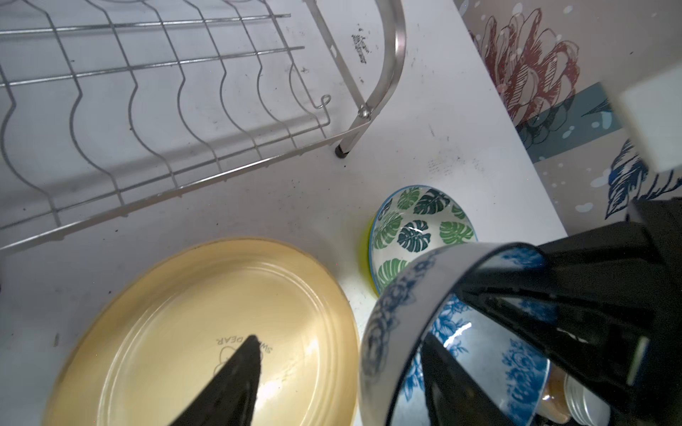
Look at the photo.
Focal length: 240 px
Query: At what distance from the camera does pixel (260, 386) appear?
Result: 0.20 m.
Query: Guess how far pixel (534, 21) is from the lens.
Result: 0.45 m.
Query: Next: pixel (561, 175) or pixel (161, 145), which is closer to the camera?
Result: Pixel (161, 145).
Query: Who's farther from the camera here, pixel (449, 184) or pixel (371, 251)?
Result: Pixel (449, 184).
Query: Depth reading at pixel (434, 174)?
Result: 0.36 m.
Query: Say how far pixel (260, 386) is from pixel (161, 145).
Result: 0.22 m.
